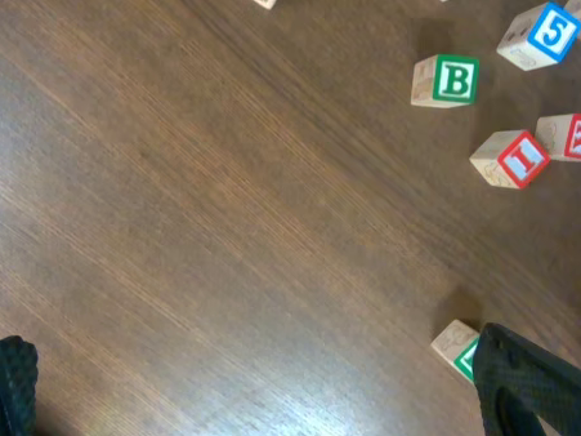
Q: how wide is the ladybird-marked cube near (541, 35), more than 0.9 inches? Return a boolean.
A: true
